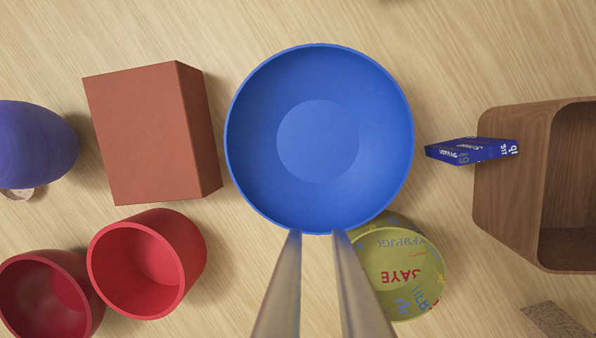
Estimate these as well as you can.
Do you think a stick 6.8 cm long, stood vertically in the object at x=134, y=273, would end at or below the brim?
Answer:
no
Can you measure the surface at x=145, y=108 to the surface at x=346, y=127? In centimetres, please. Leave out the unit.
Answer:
15.4
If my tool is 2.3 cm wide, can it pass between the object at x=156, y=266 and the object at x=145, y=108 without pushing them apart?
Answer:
no
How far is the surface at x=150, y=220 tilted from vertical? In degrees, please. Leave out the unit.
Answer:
3
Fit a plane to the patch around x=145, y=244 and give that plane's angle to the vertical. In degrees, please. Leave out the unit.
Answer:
90
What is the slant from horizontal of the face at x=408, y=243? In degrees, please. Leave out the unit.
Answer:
0
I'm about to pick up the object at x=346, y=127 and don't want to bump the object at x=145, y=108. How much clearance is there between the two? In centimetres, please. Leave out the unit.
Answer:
2.4
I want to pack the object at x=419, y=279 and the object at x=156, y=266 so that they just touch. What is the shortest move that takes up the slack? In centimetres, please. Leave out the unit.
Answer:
12.3
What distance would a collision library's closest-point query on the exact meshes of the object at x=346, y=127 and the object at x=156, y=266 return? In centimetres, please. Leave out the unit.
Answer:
7.4
